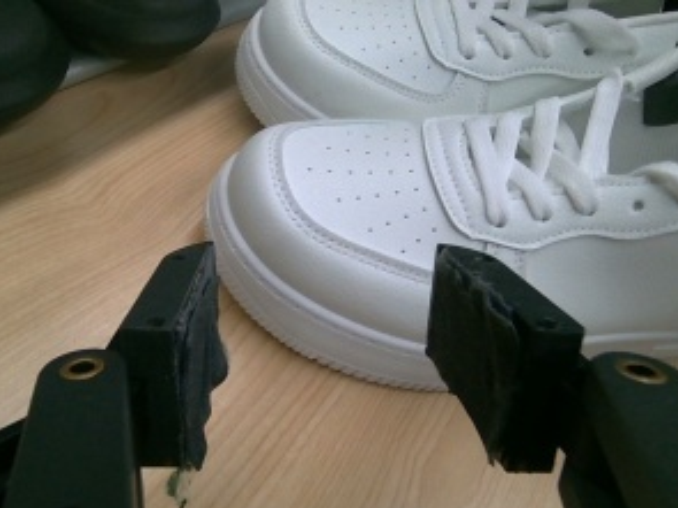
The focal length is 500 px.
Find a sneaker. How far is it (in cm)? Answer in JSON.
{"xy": [410, 60], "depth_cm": 22.5}
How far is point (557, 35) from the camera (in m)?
0.227
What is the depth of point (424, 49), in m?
0.227
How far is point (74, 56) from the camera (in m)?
0.227
